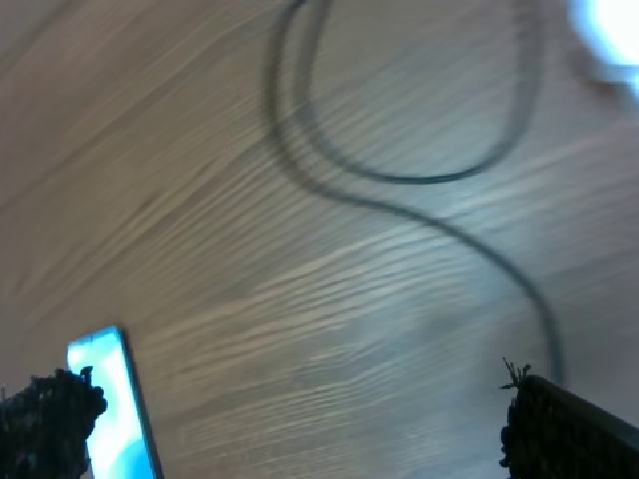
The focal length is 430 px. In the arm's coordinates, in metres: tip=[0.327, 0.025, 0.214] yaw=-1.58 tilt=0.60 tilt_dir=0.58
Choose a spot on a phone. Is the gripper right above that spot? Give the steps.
Phone: pixel (121, 451)
Going straight down, the gripper lands at: (423, 306)
Gap right in the picture ≈ -0.269 m
Gap up in the picture ≈ -0.141 m
Picture right, in the arm's axes = (cos(yaw), sin(yaw)) = (cos(-1.58), sin(-1.58)) = (-0.009, -1.000)
Picture up, in the arm's axes = (-sin(yaw), cos(yaw)) = (1.000, -0.009)
Move = gap right * picture right + gap up * picture up = -0.269 * (-0.009, -1.000) + (-0.141) * (1.000, -0.009) = (-0.139, 0.270) m
Goal = tip + move = (0.327, 0.025) + (-0.139, 0.270) = (0.188, 0.295) m
Length of the move = sqrt((-0.139)^2 + 0.270^2) = 0.304 m
Lined up (within 0.02 m)? 0.304 >= 0.02, so no
